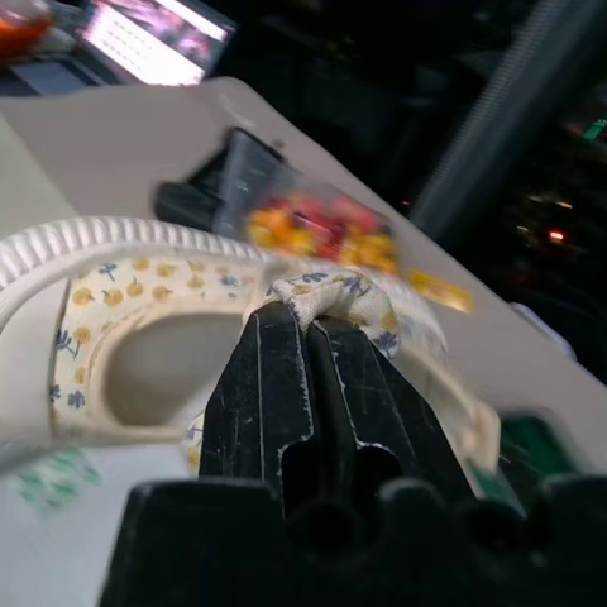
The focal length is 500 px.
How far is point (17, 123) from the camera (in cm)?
57.3
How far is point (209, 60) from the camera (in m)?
0.82
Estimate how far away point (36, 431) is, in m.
0.13
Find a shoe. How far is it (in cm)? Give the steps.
Position in the image: (89, 329)
Edge pixels: (106, 218), (106, 443)
Size in the image = 443 - 218 = 225 px
True size ~ 5.9 cm
Distance from the camera = focal length * true size / size in the image = 500 * 5.9 / 225 = 13.1 cm
